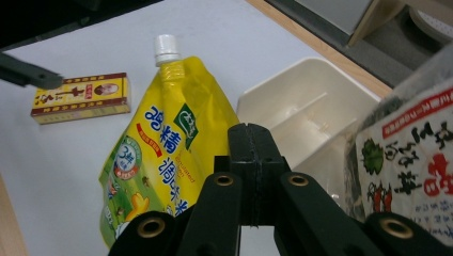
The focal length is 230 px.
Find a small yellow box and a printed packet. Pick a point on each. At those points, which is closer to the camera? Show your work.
Small yellow box: at (80, 97), depth ≈ 31.3 cm
Printed packet: at (410, 160), depth ≈ 16.7 cm
Compare the depths: 16.7 < 31.3
Answer: printed packet
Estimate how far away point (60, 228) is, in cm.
24.9
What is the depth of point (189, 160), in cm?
16.5
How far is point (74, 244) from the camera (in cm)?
24.1
